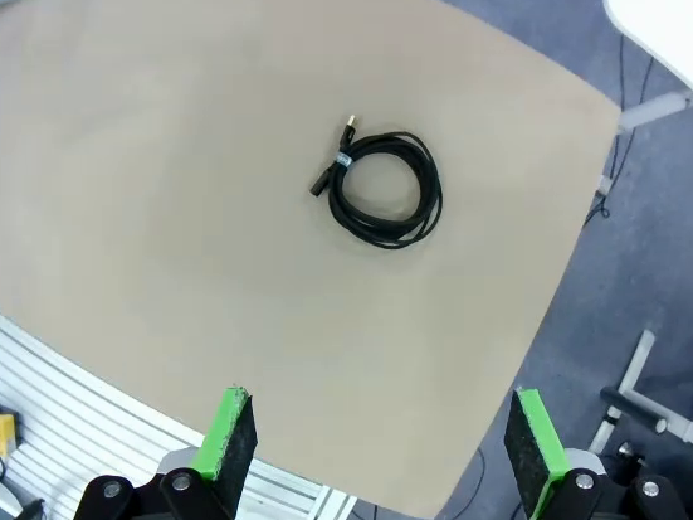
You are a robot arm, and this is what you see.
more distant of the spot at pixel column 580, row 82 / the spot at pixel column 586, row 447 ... The spot at pixel column 586, row 447.
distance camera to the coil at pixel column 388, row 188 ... 504 mm.
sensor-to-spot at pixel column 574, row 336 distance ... 1423 mm.
